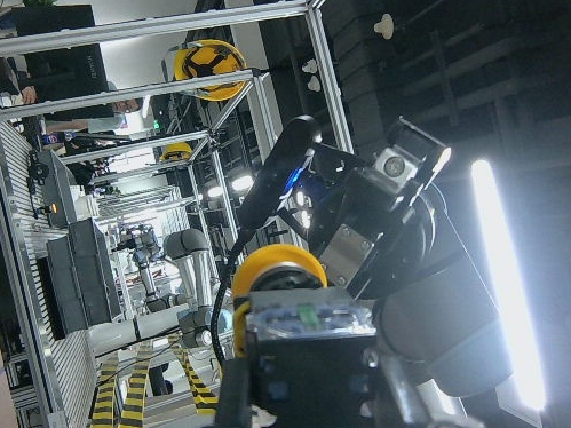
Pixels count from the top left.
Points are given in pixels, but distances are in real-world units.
- point 366,317 → point 310,121 length: 22.8 centimetres
- distance from point 351,333 to point 395,252: 21.0 centimetres
- deeper of point 49,37 and point 351,333: Point 49,37
- point 395,252 depth: 34.3 centimetres
- camera range to point 430,147: 31.3 centimetres
